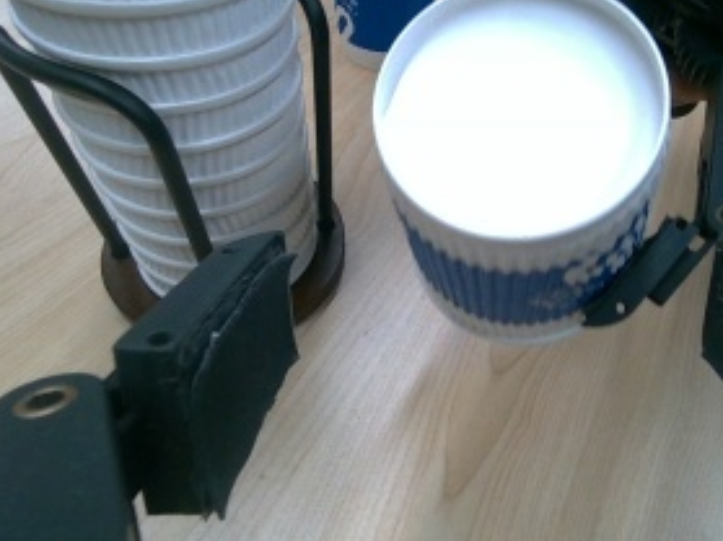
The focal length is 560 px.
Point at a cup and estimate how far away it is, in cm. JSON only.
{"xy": [524, 94], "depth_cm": 11.7}
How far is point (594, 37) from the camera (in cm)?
11.7
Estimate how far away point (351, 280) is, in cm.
26.9
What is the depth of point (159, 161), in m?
0.16
